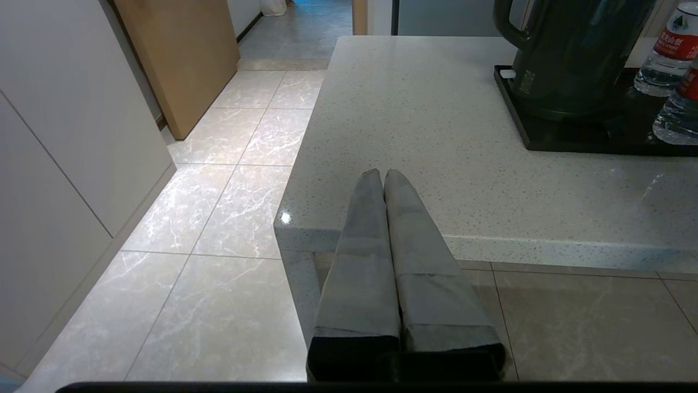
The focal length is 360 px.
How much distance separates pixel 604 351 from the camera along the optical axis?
1009 mm

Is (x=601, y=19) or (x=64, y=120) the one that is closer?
(x=601, y=19)

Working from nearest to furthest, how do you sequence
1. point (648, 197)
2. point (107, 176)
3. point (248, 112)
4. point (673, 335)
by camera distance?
point (648, 197), point (673, 335), point (107, 176), point (248, 112)

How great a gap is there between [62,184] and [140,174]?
0.381 m

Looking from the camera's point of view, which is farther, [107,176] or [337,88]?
[107,176]

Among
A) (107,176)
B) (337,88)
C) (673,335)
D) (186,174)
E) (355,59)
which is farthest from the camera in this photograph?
(186,174)

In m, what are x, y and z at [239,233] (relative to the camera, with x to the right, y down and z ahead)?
(-0.423, 0.121, 1.366)

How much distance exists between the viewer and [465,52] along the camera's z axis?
2.312ft

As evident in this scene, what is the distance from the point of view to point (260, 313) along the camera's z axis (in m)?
1.101

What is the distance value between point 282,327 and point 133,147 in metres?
0.935

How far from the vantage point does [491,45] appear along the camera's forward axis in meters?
0.728

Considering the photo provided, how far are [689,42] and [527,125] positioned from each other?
0.225 metres

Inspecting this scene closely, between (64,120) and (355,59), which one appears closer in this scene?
(355,59)

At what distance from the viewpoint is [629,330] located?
1.050 meters

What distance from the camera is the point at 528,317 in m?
1.080

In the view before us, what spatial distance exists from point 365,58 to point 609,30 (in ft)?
1.345

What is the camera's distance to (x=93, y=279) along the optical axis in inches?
46.08

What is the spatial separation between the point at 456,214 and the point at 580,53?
265 millimetres

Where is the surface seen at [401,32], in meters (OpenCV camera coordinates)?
(0.267, -0.855, 1.770)

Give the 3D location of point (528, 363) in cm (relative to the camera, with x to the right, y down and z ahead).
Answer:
(50.8, 45.7, 98.8)

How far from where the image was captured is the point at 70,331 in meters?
1.061

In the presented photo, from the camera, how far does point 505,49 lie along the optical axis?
0.707 meters

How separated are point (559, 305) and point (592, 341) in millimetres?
125
